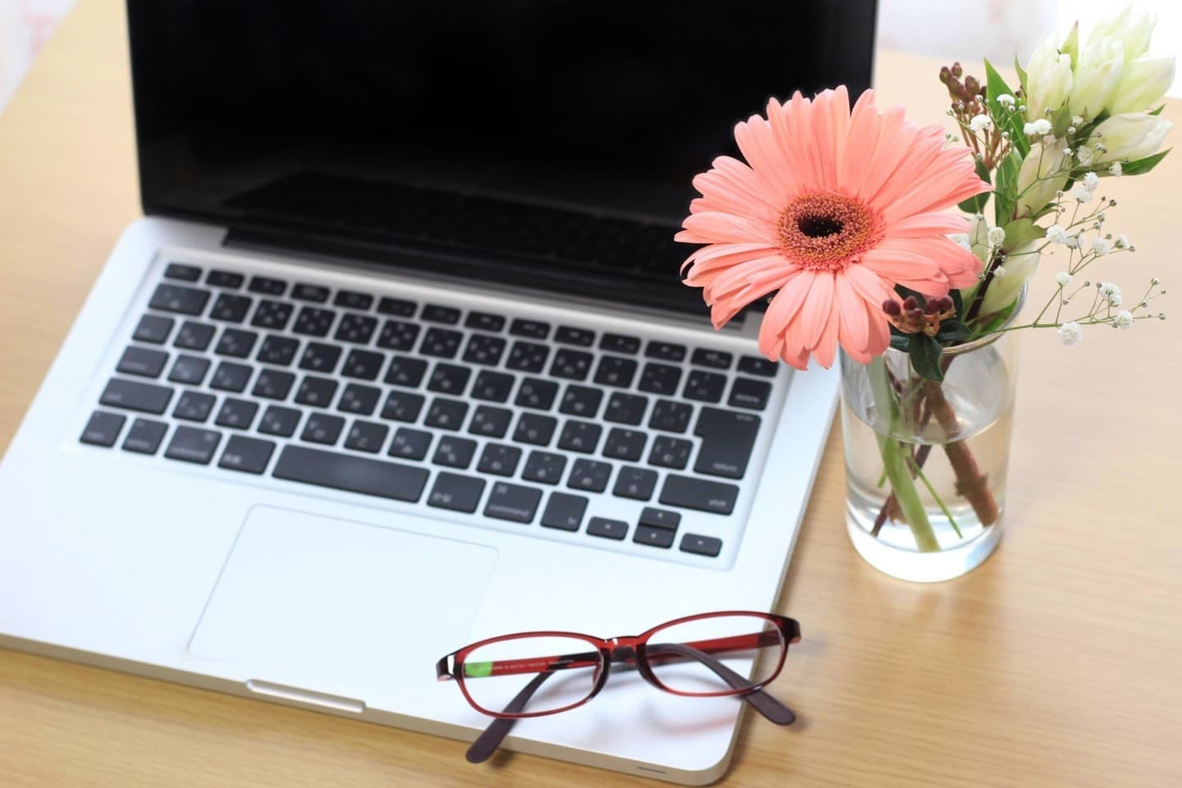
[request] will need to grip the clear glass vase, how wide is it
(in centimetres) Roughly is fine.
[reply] approx. 6 cm
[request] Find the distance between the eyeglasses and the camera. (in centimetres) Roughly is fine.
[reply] approx. 81 cm
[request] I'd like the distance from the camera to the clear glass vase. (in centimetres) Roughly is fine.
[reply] approx. 79 cm
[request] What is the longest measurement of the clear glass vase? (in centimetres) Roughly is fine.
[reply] approx. 11 cm
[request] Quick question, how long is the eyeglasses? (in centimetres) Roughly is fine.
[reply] approx. 14 cm
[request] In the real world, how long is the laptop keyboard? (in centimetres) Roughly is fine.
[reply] approx. 26 cm
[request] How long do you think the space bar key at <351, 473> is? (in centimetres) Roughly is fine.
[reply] approx. 6 cm
